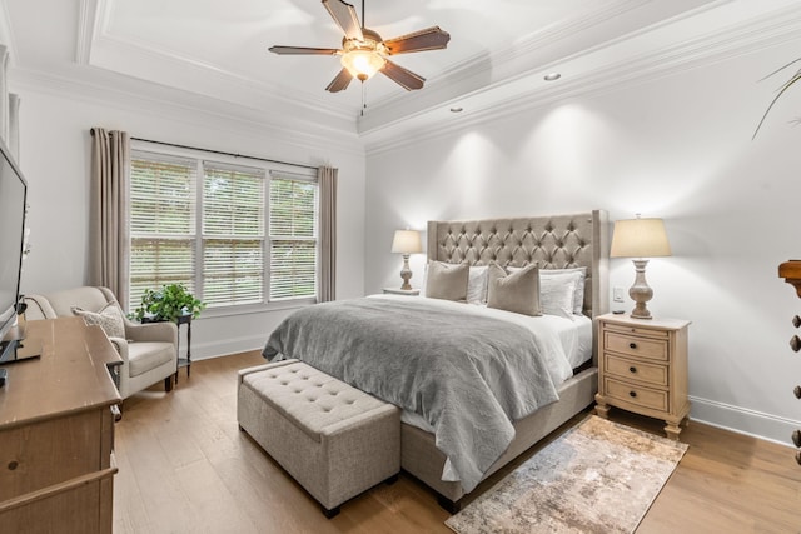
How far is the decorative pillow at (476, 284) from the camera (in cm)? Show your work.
Endpoints: (479, 265), (475, 303)
True span ≈ 39.2 cm
Span in pixels = √((479 − 475)² + (303 − 265)²) = 38 px
Focal length ≈ 380 px
Distance = focal length × true span / span in pixels = 380 × 39.2 / 38 = 392.0 cm
